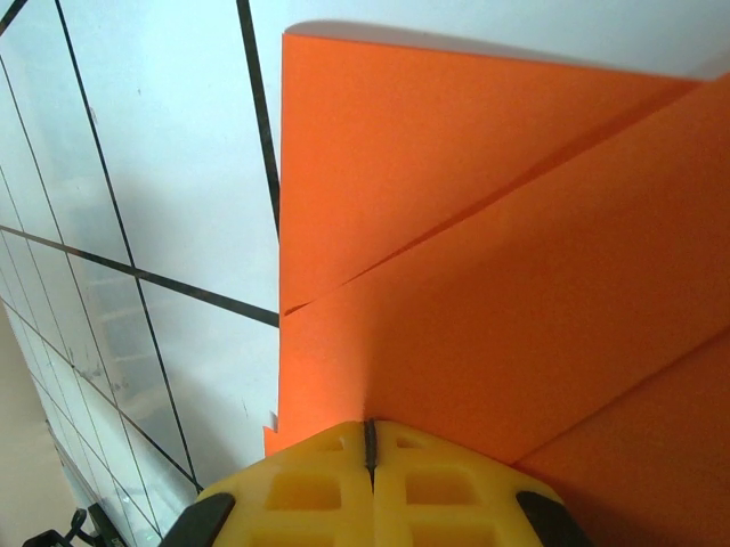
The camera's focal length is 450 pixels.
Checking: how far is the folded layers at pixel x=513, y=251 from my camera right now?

0.060 meters

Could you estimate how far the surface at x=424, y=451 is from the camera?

0.075 meters

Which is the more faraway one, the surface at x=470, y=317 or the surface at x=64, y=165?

the surface at x=64, y=165

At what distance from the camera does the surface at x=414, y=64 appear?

0.061 meters

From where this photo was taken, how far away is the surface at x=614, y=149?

0.048 meters

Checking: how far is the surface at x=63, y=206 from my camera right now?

0.213 meters

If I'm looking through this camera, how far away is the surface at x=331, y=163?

0.077 meters

